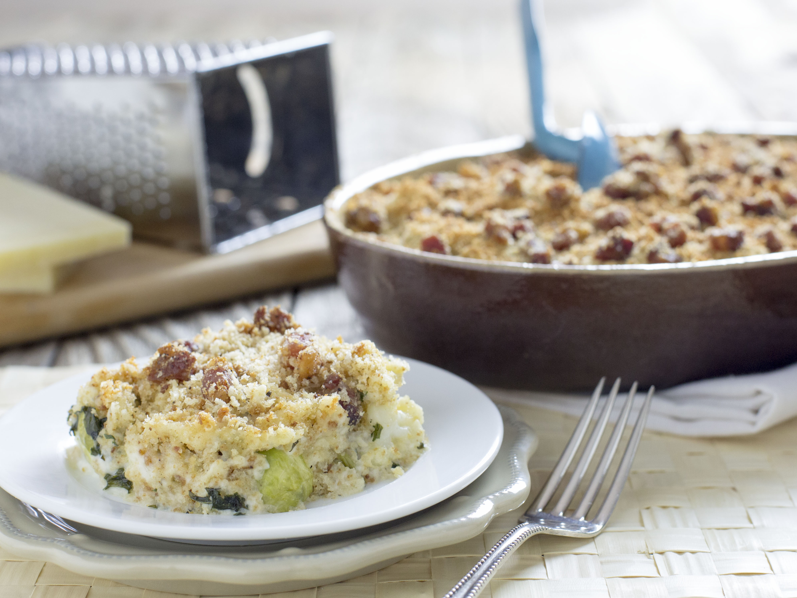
Width-wise, the fork tines comes in at 25 mm.
The real-world width of the brussels sprout half is close to 20 mm.
In this image, the depth of the brussels sprout half is roughly 492 mm.
The actual length of the kale leaf seen at 222,501 is close to 19 mm.
